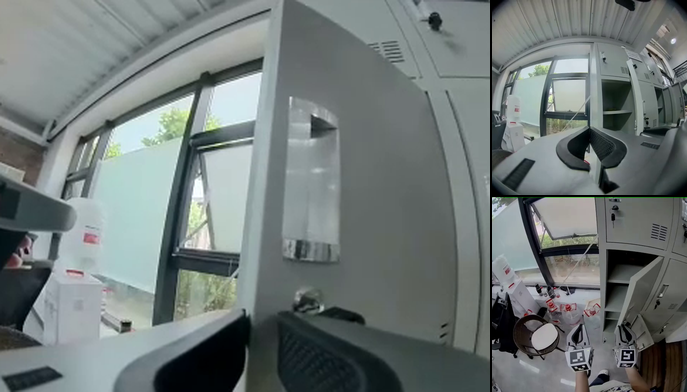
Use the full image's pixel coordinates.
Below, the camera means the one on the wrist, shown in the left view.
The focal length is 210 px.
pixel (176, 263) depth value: 1.30 m
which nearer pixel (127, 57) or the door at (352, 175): the door at (352, 175)
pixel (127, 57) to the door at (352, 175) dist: 2.68 m
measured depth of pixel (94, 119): 2.56 m
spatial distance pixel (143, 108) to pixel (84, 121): 1.20 m
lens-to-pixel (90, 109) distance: 2.38 m
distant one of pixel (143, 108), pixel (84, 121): pixel (84, 121)
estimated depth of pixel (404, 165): 0.15 m
